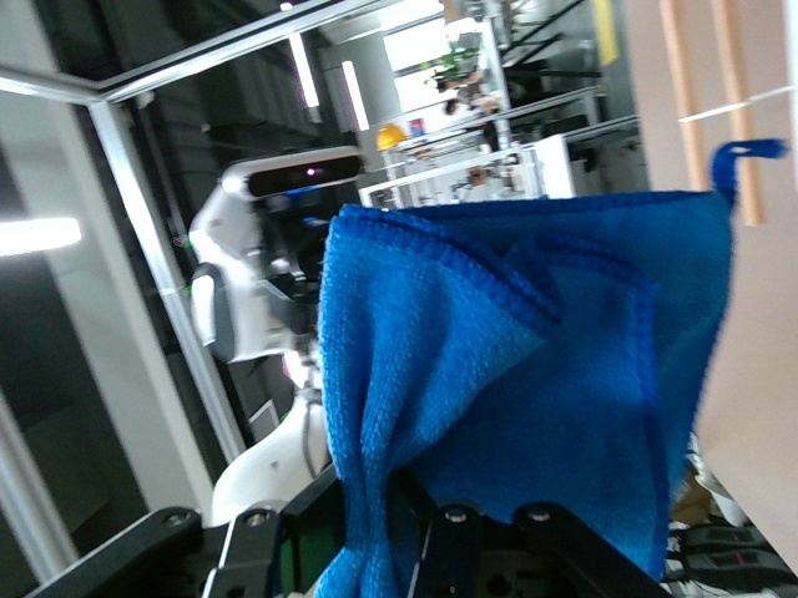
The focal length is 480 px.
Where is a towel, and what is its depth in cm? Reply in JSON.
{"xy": [525, 400], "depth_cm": 13.5}
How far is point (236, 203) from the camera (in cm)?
30.2
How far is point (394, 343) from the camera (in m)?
0.12
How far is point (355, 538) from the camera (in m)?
0.12
